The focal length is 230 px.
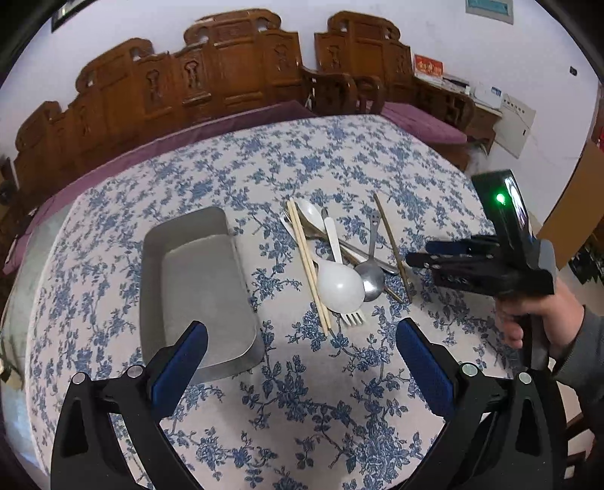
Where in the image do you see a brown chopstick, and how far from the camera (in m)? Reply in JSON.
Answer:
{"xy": [393, 245], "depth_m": 0.312}

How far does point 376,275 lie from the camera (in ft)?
0.899

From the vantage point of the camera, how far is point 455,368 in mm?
68

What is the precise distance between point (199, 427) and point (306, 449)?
0.361ft

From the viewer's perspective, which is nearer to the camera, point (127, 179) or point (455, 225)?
point (455, 225)

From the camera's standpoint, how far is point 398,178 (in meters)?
0.421

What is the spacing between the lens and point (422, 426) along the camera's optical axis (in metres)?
0.167

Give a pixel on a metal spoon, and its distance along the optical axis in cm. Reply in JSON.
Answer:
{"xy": [371, 279], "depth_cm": 27.1}

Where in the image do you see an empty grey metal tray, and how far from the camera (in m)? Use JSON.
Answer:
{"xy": [196, 287], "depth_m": 0.277}

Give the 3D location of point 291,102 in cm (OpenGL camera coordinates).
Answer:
(-5.5, 84.7, -107.0)

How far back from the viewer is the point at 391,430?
17.0cm

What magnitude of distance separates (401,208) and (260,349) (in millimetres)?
314

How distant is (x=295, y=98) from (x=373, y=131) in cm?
76.8

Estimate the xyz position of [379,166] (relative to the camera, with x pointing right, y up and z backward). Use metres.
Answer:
(0.165, 0.193, -0.450)

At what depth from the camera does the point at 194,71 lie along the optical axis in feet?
2.696

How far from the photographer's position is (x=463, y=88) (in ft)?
3.484

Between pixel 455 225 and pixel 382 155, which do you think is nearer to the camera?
pixel 455 225

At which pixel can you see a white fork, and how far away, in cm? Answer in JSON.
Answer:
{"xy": [353, 319], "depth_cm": 24.9}

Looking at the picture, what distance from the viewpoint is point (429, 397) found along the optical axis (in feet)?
0.235

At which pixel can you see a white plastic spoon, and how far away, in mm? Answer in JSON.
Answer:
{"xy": [340, 287], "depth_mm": 249}

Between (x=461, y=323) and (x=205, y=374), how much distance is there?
0.298 metres

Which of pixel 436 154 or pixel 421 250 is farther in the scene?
pixel 436 154
